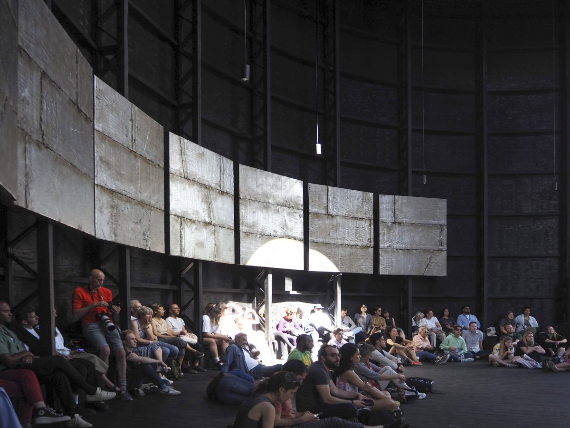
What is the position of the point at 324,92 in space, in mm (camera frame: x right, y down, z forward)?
(1117, -3406, 18328)

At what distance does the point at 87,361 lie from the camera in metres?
7.62

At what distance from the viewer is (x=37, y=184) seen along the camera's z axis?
666 centimetres

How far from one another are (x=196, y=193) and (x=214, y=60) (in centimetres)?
413

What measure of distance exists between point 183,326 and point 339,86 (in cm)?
963

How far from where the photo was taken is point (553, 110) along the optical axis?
786 inches

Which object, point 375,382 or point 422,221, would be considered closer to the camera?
point 375,382

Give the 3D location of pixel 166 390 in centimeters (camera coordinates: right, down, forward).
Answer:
(-161, 239, 880)

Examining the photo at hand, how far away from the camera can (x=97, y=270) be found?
8391mm

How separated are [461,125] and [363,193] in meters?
4.66

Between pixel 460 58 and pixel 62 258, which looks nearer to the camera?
pixel 62 258

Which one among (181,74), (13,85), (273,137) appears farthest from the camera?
(273,137)

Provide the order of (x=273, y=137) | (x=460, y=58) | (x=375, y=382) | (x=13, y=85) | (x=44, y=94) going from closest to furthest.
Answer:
(x=13, y=85) → (x=44, y=94) → (x=375, y=382) → (x=273, y=137) → (x=460, y=58)

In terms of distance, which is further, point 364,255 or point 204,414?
point 364,255

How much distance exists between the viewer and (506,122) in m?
20.1

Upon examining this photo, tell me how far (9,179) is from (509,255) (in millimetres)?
17026

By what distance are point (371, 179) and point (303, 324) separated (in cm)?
556

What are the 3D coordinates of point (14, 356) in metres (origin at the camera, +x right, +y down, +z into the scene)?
(-2.68, 1.42, 6.45)

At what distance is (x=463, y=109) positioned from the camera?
20.2 metres

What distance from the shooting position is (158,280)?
12516mm

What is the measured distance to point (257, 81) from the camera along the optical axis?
52.7 feet

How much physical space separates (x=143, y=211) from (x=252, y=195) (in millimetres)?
4214

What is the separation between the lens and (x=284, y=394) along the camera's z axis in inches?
205
